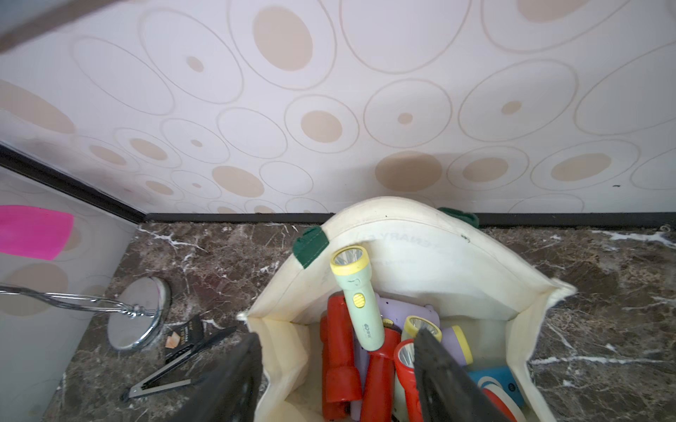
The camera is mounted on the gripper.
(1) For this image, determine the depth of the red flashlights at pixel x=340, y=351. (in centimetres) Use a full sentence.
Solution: From where the picture was taken, the red flashlights at pixel x=340, y=351 is about 31.4 centimetres away.
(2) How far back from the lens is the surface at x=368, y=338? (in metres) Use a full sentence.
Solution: From where the picture was taken, the surface at x=368, y=338 is about 0.287 metres away.
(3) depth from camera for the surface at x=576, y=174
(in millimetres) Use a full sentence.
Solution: The surface at x=576, y=174 sits 330 millimetres from the camera.
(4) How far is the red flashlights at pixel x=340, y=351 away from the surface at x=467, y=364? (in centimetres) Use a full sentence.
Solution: The straight-line distance between the red flashlights at pixel x=340, y=351 and the surface at x=467, y=364 is 17.8 centimetres.
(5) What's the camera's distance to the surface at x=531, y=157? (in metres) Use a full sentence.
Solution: The range from the camera to the surface at x=531, y=157 is 0.319 metres.
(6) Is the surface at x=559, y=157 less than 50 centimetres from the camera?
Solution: yes
